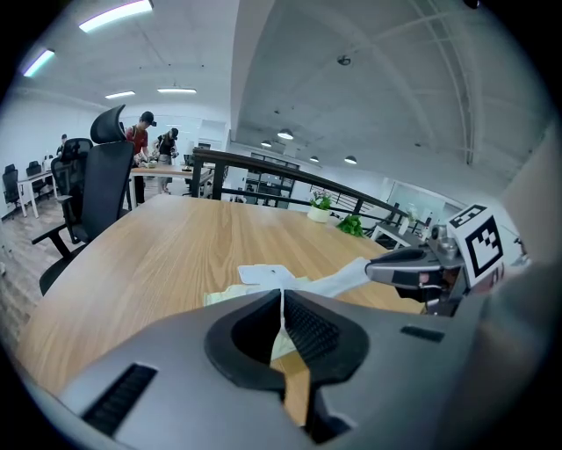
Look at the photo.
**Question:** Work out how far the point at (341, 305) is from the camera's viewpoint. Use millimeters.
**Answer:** 73 mm.

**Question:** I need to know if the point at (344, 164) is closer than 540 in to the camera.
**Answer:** Yes.

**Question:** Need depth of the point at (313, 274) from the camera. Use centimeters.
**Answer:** 32.8 cm.

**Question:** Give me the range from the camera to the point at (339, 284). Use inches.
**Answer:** 7.1 in.

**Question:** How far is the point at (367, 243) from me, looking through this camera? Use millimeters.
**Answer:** 659 mm.

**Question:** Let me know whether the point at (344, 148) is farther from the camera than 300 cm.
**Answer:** Yes.

